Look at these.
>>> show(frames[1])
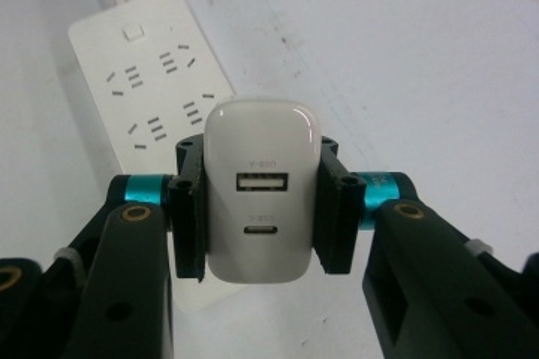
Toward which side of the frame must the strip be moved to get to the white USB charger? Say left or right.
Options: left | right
right

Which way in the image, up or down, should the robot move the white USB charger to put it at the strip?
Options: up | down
up

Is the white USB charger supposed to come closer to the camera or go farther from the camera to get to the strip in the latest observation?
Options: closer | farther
farther

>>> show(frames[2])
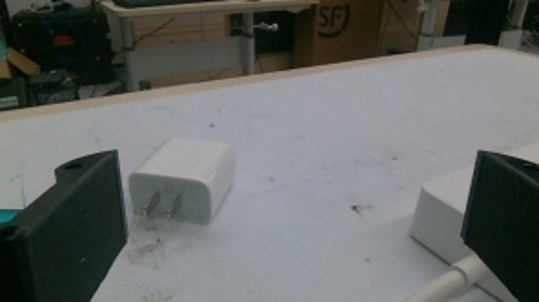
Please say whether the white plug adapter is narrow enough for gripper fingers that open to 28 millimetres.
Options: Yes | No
No

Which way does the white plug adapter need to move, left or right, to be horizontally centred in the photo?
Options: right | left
right

